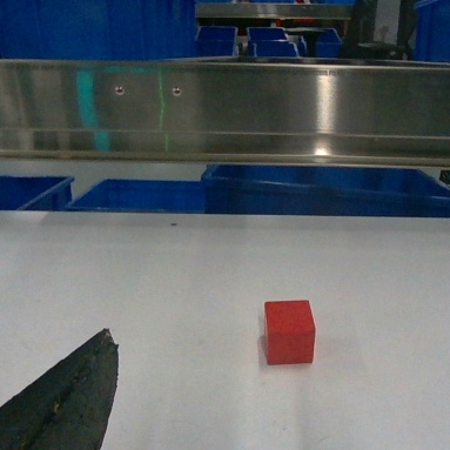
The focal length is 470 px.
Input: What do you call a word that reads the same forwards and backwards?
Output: A palindrome.
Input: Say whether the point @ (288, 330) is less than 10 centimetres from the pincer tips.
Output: no
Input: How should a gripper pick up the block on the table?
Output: Close the fingers gently on two opposite sides of it, then lift straight up.
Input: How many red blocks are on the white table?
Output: Just one.
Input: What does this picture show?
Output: A small red block sits on a white tabletop, with a dark gripper finger at the lower left and a metal rail and blue bins behind.
